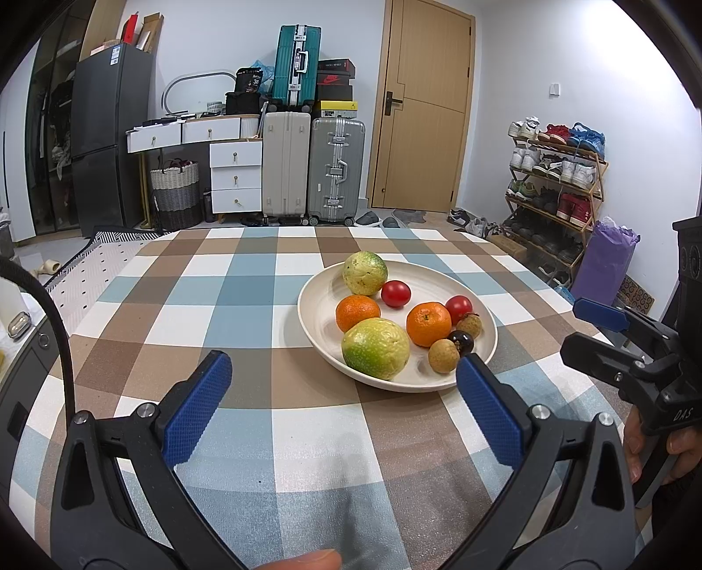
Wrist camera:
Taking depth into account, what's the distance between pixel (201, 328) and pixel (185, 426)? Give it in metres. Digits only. 0.192
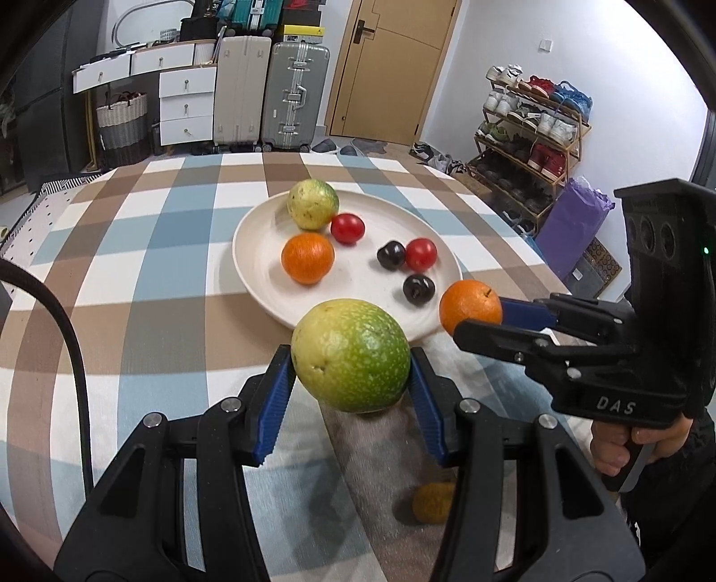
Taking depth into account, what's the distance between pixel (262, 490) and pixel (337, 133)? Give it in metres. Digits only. 2.395
